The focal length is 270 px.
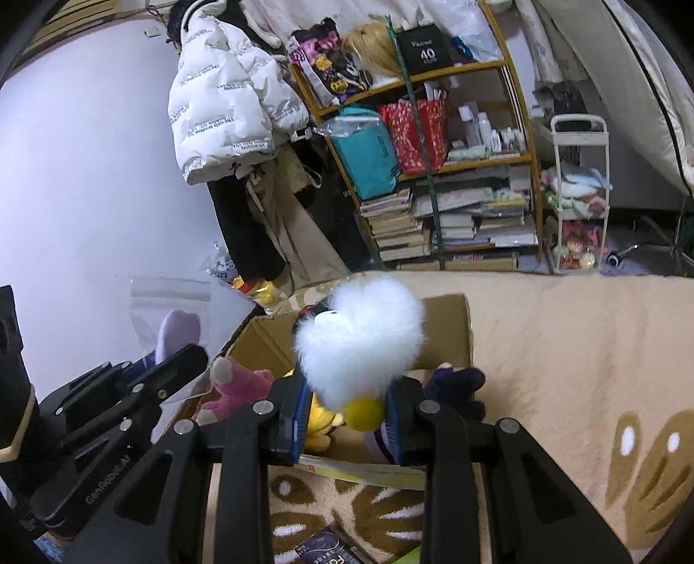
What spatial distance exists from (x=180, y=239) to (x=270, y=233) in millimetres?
416

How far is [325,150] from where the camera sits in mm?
1034

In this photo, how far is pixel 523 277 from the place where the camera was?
33.7cm

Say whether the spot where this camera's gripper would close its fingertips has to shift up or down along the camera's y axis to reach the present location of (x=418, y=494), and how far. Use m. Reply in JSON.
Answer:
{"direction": "down", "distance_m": 0.155}

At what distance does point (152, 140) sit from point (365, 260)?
1135 mm

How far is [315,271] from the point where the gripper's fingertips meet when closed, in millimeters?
1032

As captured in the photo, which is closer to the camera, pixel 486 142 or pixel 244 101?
pixel 244 101

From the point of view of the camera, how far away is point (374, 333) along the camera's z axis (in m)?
0.085

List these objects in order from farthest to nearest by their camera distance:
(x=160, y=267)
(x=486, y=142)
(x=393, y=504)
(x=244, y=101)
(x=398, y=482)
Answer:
(x=160, y=267), (x=486, y=142), (x=244, y=101), (x=393, y=504), (x=398, y=482)

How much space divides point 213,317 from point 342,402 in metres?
1.206

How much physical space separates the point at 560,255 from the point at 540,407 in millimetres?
760

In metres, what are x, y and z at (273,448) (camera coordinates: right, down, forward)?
(-0.021, 0.046, 0.065)

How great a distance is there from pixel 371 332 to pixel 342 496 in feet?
0.757

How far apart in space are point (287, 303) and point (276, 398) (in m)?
0.498

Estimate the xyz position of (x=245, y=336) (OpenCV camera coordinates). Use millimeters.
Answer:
(-118, 57, 297)

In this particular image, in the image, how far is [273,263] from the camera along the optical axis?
103.1cm

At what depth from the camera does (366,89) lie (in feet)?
2.445

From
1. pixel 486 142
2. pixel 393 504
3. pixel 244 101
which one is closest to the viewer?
pixel 393 504

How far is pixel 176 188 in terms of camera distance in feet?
3.081

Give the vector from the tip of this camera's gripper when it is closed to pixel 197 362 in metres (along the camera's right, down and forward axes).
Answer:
(-0.086, 0.006, 0.003)

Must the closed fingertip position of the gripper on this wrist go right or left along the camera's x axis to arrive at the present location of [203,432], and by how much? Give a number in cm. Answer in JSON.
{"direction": "left", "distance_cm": 4.7}

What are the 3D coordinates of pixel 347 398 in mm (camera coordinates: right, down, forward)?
(1, 38, 86)

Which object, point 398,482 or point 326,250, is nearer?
point 398,482

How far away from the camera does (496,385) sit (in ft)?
0.783

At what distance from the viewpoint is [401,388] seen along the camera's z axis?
90 millimetres

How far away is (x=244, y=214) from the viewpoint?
0.904 meters

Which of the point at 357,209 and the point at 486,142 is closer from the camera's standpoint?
the point at 486,142
